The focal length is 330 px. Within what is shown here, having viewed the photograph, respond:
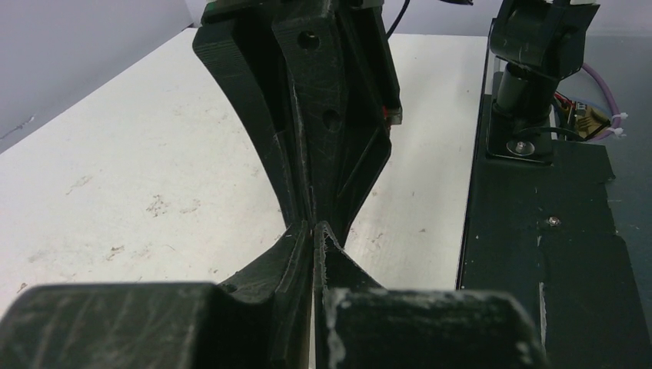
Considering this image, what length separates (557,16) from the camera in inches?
12.38

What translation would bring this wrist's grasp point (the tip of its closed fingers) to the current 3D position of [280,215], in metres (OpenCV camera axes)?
(-0.044, 0.013, 0.225)

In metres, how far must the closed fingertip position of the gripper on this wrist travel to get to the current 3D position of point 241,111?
0.062

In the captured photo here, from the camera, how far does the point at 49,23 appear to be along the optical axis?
0.595 metres

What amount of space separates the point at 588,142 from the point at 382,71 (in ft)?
1.221

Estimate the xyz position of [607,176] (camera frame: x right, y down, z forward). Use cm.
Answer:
(30.7, -1.3, 35.6)

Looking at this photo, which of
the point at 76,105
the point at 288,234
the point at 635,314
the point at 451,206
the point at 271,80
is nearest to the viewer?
the point at 288,234

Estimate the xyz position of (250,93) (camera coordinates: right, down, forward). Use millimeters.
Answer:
(-32, -41, 143)

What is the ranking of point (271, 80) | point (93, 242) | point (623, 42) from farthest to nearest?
point (623, 42) > point (93, 242) > point (271, 80)

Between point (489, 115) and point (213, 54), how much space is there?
412mm

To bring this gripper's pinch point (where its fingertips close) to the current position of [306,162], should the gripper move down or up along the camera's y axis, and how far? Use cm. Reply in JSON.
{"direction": "up", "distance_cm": 2.9}

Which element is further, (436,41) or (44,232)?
(436,41)

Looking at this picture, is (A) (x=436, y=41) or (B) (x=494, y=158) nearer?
(B) (x=494, y=158)

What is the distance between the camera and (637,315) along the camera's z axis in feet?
0.851

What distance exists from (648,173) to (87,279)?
1.991 ft

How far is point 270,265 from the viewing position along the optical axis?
9.1 centimetres

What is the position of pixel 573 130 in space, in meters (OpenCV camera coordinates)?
(0.313, -0.073, 0.414)

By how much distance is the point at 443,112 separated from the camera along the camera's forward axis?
468 millimetres

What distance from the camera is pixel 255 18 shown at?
130 millimetres

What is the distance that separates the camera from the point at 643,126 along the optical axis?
1.321 feet

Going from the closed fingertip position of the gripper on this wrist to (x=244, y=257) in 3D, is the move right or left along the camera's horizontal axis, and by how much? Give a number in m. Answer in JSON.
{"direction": "left", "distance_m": 0.076}

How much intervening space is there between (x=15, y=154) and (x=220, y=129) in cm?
33.5

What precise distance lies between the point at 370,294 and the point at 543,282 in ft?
1.057

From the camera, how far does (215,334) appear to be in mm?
38

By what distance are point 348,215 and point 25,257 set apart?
16.30 inches

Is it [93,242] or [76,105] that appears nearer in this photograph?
[93,242]

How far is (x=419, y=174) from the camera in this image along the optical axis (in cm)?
39.2
